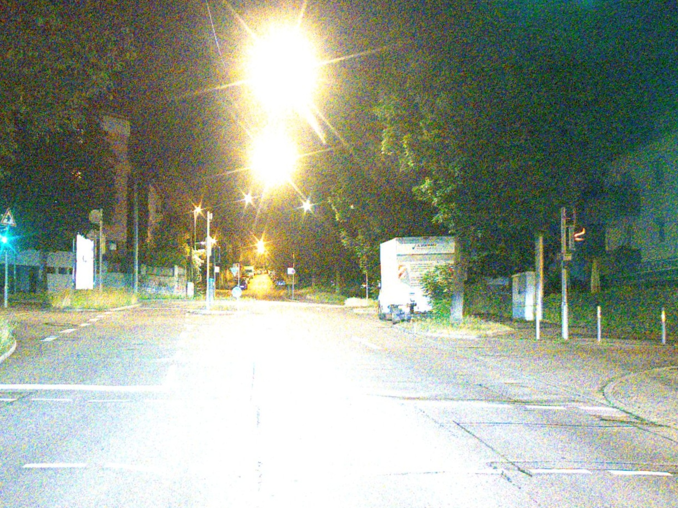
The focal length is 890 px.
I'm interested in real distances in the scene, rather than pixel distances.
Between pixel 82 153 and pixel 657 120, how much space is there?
31259 millimetres

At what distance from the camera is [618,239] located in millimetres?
48079

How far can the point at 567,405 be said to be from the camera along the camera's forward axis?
1165cm

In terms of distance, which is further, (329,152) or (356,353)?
(329,152)

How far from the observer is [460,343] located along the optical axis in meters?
23.0

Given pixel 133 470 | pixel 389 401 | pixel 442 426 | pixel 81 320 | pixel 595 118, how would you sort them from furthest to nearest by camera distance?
pixel 81 320
pixel 595 118
pixel 389 401
pixel 442 426
pixel 133 470

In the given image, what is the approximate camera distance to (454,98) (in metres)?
26.0

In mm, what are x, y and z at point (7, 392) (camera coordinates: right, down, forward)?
(-4516, 1796, 11845)

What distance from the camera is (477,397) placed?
1222 centimetres

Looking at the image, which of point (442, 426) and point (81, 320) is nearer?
point (442, 426)

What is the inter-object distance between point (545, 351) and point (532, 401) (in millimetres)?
8347

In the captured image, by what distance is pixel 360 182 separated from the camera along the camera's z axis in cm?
4672

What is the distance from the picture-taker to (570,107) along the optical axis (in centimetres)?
2730

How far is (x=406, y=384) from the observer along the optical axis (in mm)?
13732

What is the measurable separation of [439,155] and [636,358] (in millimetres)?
10891

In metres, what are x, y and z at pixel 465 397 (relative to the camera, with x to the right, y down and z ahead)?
(1.71, 1.86, 12.21)

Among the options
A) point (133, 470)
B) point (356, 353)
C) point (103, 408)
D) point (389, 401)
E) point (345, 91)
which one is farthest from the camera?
point (345, 91)

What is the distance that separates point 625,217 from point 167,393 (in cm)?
3907

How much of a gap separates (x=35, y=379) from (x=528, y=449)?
318 inches

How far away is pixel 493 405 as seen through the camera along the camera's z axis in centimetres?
1146

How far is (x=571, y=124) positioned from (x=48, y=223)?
31367 millimetres

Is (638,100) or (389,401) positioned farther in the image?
(638,100)

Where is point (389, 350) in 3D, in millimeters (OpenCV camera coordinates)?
(1154, 2112, 20427)
